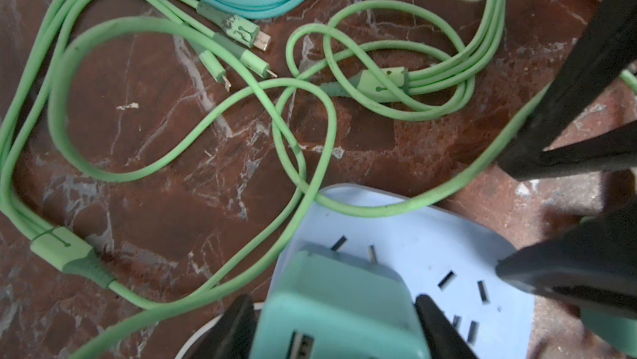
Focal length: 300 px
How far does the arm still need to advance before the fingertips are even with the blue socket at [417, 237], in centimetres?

2.3 cm.

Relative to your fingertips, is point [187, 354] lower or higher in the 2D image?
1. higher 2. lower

2

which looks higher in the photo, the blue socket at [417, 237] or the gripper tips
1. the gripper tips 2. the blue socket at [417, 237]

2

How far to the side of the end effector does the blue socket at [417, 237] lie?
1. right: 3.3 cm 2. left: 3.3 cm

1

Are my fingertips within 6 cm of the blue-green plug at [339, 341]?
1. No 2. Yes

2

